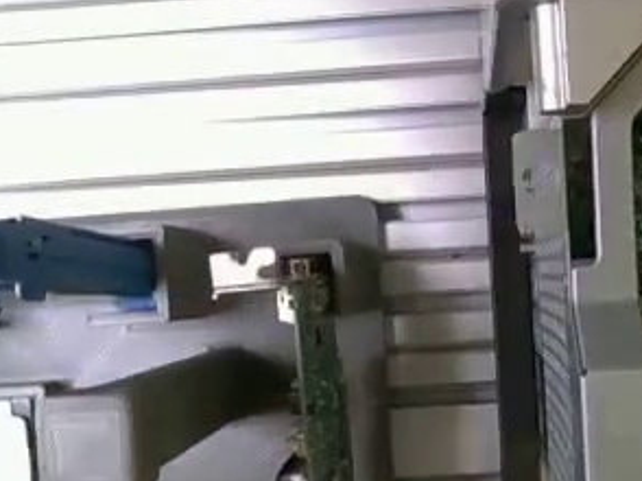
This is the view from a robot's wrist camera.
How far into the scene is the gpu near column 324, row 425, counting from the camera?
A: 12.2 inches B: 7.9 inches C: 18.8 inches
A

What's the straight distance from the gpu near column 324, row 425 over to the spot at pixel column 199, row 44?
A: 11.8 inches B: 19.7 inches C: 7.1 inches D: 4.3 inches
C

camera to the spot at pixel column 367, row 405 distance pls
A: 52.3 inches B: 14.5 inches C: 99.4 inches D: 27.5 inches
B

Compute the norm of the vector from the spot at pixel column 461, row 5 to the spot at pixel column 367, row 405.
A: 6.9 inches B: 4.4 inches
A

Which one is closer to the lens, the spot at pixel column 579, row 315 or the spot at pixel column 175, row 250, in this image?
A: the spot at pixel column 579, row 315 B: the spot at pixel column 175, row 250
A

Checking: how far is the spot at pixel column 199, row 44 from my camera right now?
A: 3.3 inches B: 7.1 inches C: 33.3 inches D: 15.4 inches
D

Along the viewing direction, how far away is the spot at pixel column 374, row 399?
A: 22.5 inches B: 6.0 inches C: 9.3 inches D: 14.5 inches
D

